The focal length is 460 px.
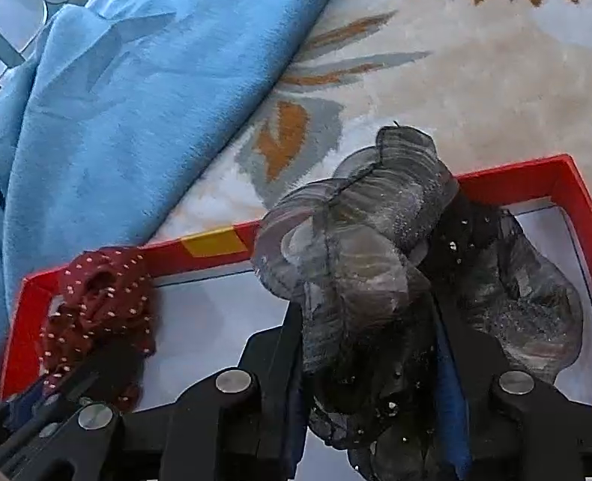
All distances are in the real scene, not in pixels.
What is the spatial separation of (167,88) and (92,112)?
0.063 m

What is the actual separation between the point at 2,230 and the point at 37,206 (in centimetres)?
3.9

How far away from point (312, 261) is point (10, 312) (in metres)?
0.212

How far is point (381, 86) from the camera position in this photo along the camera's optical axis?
215 mm

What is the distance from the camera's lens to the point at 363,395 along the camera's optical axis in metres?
0.097

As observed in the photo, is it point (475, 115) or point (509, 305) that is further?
point (475, 115)

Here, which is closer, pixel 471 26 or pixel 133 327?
pixel 133 327

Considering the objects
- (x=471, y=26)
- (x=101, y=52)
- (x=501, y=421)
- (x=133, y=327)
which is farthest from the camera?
(x=101, y=52)

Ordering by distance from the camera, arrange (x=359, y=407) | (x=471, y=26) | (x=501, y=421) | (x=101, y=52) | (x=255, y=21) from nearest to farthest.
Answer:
1. (x=501, y=421)
2. (x=359, y=407)
3. (x=471, y=26)
4. (x=255, y=21)
5. (x=101, y=52)

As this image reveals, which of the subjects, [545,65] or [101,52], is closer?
[545,65]

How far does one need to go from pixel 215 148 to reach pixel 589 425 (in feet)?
0.712

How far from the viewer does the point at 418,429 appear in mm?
102

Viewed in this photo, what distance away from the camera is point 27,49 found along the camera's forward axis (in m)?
0.725

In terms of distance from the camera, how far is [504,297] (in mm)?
108

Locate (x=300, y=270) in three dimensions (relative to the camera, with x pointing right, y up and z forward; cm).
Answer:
(0.1, -0.6, 9.8)

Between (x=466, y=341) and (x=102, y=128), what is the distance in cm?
26.8

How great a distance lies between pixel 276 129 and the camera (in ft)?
0.759

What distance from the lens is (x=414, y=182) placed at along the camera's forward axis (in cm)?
10.8

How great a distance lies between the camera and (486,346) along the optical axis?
87mm

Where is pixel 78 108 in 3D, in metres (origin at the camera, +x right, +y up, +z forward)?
(-0.163, 0.090, 0.302)

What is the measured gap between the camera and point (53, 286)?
22.2 centimetres

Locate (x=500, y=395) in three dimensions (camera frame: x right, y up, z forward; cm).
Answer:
(3.4, -2.8, 7.2)

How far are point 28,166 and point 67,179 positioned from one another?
0.125 ft
